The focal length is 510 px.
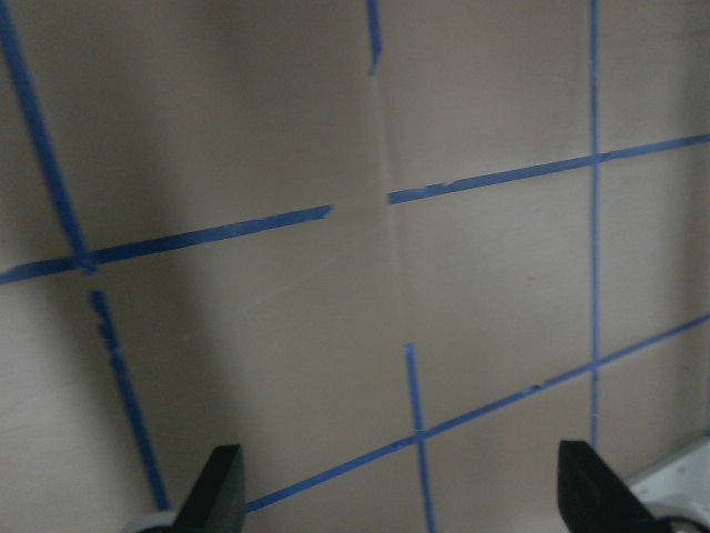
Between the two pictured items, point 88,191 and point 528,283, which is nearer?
point 88,191

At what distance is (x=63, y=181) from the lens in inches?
13.10

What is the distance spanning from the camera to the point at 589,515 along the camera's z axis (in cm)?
12.5

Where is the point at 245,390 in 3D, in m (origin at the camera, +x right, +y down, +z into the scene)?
(-0.093, 0.100, 0.424)

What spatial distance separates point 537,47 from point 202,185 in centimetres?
33.0

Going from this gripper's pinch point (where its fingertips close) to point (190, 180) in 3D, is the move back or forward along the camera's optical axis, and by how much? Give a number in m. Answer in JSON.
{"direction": "forward", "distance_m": 0.207}

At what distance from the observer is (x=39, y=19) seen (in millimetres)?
306

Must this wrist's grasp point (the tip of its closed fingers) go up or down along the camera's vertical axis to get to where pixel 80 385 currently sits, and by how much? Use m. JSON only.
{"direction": "down", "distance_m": 0.026}

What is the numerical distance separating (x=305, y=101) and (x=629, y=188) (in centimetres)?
39.1

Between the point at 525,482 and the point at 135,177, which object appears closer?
the point at 135,177

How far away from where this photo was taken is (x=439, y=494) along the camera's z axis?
552mm

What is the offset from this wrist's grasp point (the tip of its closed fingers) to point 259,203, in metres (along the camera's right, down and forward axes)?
(-0.088, -0.107, 0.232)

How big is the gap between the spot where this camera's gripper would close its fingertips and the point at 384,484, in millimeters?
388

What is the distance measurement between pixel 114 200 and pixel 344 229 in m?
0.17

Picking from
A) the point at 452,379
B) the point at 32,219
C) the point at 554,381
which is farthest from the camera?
the point at 554,381

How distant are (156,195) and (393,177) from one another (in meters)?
0.19

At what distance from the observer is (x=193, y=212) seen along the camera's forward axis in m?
0.37

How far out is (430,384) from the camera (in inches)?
20.09

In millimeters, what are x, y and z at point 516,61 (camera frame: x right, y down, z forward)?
(144, -188, 468)

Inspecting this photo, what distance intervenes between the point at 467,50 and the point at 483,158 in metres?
0.09

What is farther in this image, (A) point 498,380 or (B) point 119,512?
(A) point 498,380

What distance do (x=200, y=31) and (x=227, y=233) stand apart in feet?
0.46

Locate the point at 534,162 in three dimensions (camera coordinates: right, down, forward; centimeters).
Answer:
(17.2, -10.4, 50.4)

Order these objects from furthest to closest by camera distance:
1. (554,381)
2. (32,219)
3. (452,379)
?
(554,381) > (452,379) > (32,219)

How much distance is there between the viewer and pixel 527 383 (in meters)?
0.57

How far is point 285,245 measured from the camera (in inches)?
16.15

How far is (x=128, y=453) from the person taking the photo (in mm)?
394
